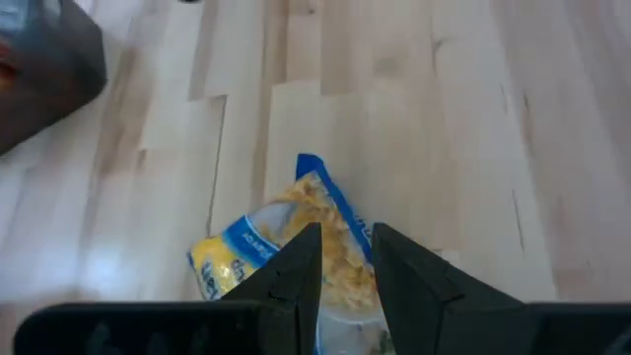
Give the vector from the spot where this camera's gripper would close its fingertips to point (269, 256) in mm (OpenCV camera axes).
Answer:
(-39, 26, 78)

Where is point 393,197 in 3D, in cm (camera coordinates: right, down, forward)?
(5.0, 1.1, 21.1)

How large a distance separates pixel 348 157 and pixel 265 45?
14.0 centimetres

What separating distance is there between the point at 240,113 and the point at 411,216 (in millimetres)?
164

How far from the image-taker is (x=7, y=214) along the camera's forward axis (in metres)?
0.316

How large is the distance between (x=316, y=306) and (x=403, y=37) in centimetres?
23.0

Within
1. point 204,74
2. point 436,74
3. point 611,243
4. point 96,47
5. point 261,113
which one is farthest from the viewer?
point 96,47

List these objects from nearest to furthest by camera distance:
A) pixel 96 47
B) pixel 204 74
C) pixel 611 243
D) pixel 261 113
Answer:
pixel 611 243, pixel 261 113, pixel 204 74, pixel 96 47

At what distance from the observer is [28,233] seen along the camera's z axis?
0.979ft

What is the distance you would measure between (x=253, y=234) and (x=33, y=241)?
246 mm

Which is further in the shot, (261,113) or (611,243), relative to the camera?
(261,113)

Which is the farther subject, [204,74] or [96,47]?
[96,47]

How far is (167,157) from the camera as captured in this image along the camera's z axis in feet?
0.918

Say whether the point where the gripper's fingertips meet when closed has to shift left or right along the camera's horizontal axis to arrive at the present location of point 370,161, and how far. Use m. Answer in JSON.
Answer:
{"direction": "right", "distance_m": 0.026}

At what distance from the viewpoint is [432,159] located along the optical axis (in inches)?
8.33

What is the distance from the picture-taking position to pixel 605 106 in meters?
0.192

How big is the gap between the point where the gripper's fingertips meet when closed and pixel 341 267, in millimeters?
71

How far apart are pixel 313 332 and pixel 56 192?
337 mm

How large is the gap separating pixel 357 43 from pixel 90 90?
281 millimetres

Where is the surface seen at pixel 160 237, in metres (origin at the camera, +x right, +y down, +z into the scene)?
(-0.126, 0.045, 0.254)

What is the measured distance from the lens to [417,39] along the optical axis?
0.246m

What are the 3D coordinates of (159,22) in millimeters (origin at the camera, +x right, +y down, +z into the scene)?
(-175, -175, 349)

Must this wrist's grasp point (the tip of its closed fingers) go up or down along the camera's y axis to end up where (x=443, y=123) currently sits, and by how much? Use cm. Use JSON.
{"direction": "up", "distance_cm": 5.8}

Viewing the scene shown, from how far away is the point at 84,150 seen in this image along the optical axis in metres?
0.315

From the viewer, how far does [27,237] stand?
29.7 centimetres

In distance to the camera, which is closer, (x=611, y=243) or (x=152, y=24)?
(x=611, y=243)

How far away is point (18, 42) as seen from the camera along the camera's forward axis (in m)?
0.272
